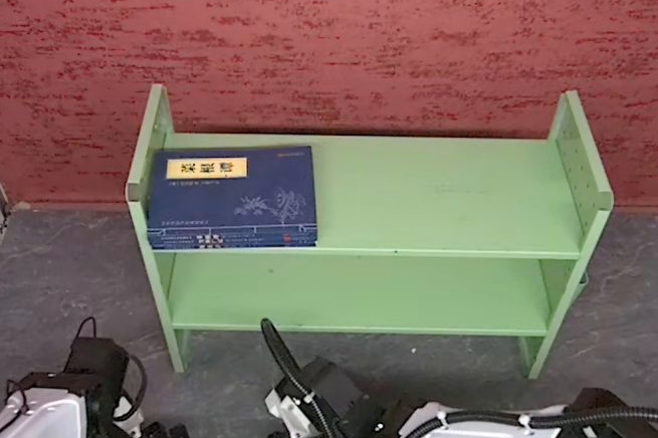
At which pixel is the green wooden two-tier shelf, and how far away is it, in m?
(412, 236), 0.820 m
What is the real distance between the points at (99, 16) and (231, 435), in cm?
59.6
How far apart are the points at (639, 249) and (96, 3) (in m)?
0.909
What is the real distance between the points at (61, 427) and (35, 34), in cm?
63.4
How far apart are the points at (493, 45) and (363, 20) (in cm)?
19.0
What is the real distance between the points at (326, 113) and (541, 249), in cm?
43.9
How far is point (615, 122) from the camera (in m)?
1.127
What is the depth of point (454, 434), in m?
0.633
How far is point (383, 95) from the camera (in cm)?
109.5
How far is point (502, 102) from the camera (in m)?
1.100
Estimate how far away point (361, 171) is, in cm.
90.6
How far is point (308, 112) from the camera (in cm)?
111.0
